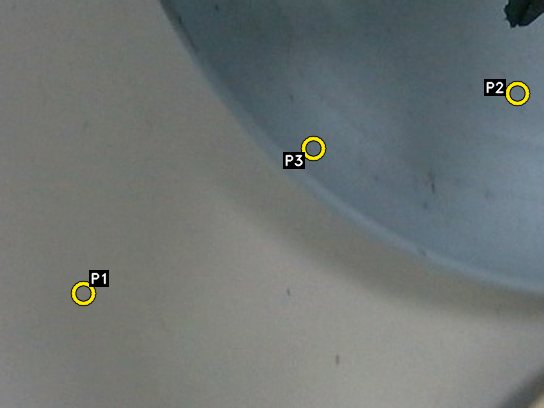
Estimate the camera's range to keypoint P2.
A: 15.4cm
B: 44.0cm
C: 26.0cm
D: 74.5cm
A
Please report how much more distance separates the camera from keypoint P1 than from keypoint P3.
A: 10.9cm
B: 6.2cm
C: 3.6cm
C
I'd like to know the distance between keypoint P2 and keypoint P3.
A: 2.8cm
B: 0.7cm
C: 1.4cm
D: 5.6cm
D
